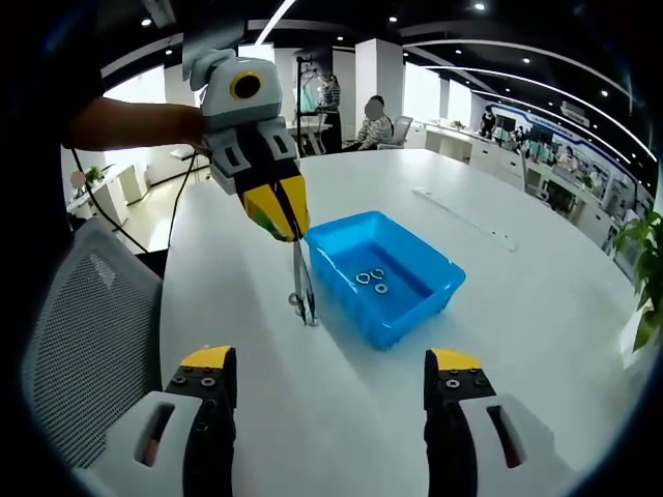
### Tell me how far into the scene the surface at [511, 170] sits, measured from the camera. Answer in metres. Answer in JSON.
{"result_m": 1.650}

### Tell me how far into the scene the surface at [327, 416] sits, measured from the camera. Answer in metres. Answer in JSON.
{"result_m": 0.145}

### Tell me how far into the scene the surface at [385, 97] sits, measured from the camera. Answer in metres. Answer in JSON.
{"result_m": 3.408}

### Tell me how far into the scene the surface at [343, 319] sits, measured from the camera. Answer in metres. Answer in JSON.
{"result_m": 0.228}

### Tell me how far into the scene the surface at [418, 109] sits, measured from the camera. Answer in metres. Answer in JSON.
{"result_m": 3.918}

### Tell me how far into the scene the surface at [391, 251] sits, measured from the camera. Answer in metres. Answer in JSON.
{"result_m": 0.304}

